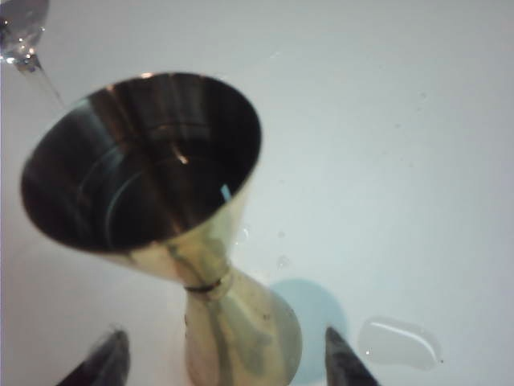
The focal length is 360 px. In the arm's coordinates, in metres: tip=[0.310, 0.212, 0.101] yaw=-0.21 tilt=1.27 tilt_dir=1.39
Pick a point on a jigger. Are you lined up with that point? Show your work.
Jigger: pixel (161, 218)
Going straight down, the gripper lands at: (227, 334)
Error right in the image ≈ -0.013 m
Error up in the image ≈ 0.019 m
Image right, in the arm's axes = (cos(yaw), sin(yaw)) = (cos(-0.21), sin(-0.21)) = (0.978, -0.208)
Image up, in the arm's axes = (-sin(yaw), cos(yaw)) = (0.208, 0.978)
Move = error right · image right + error up · image up = -0.013 · (0.978, -0.208) + 0.019 · (0.208, 0.978) = (-0.009, 0.021) m
Goal = tip + move = (0.310, 0.212) + (-0.009, 0.021) = (0.301, 0.233) m
Distance to move = √((-0.009)² + 0.021²) = 0.023 m
Lined up (within 0.02 m)? 0.023 ≥ 0.02, so no
